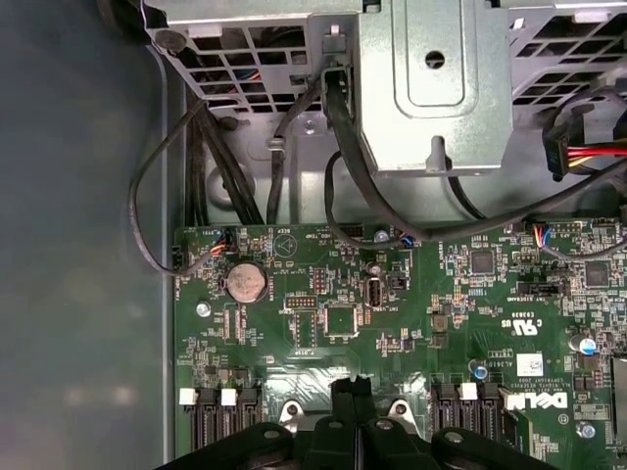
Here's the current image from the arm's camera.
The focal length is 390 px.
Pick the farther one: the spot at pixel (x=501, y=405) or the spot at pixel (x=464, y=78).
the spot at pixel (x=501, y=405)
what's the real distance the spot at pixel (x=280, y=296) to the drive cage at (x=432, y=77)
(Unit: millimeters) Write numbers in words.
one hundred twenty-seven millimetres
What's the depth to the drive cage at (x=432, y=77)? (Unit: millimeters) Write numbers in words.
one hundred twenty-four millimetres
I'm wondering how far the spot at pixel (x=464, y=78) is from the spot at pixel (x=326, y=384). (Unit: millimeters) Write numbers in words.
one hundred fifty-three millimetres
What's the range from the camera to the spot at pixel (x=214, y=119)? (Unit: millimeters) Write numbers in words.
two hundred eighteen millimetres
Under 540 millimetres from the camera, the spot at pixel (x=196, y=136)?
yes
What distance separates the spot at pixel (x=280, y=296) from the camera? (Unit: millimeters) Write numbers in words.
two hundred four millimetres
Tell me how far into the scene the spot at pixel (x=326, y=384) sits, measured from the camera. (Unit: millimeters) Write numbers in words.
two hundred millimetres
